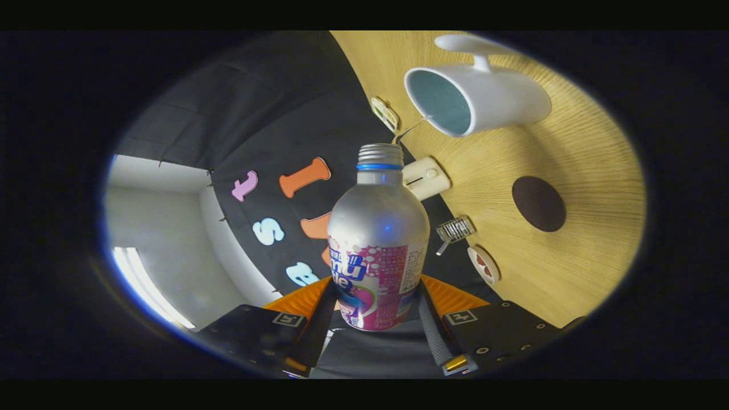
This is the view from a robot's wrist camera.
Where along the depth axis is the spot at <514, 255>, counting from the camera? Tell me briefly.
Relative to the camera, the spot at <514, 255> sits at a depth of 10.7 in.
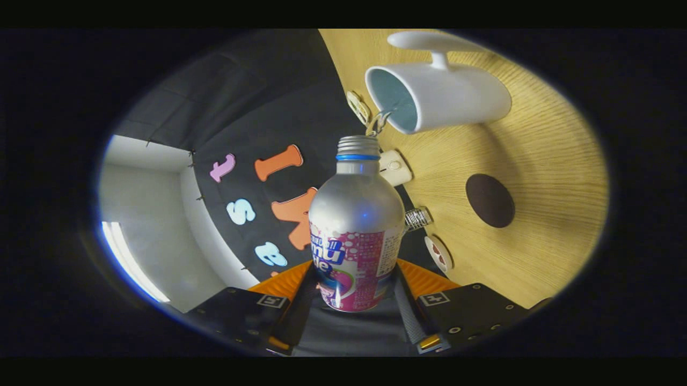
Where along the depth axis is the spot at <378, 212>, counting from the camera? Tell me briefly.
Relative to the camera, the spot at <378, 212> sits at a depth of 3.8 in.
